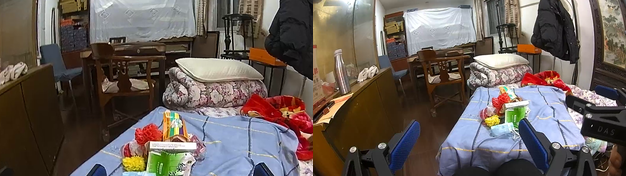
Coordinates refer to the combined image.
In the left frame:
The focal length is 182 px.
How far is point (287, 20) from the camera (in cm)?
76.0
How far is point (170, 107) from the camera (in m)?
1.49
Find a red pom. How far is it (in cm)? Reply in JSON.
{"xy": [145, 133], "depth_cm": 38.3}
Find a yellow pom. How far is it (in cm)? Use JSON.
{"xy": [133, 163], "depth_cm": 38.9}
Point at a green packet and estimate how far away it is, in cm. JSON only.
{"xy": [167, 167], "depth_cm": 34.8}
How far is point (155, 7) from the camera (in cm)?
295.5
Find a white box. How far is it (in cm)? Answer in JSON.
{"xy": [173, 146], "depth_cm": 37.2}
